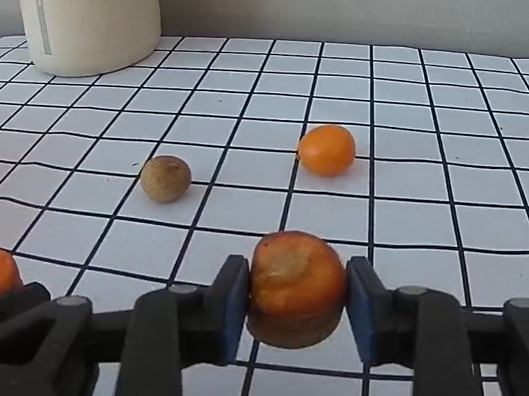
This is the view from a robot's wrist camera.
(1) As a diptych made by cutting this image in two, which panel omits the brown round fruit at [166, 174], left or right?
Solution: right
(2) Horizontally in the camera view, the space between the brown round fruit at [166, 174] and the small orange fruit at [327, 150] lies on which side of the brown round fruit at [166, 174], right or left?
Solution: right
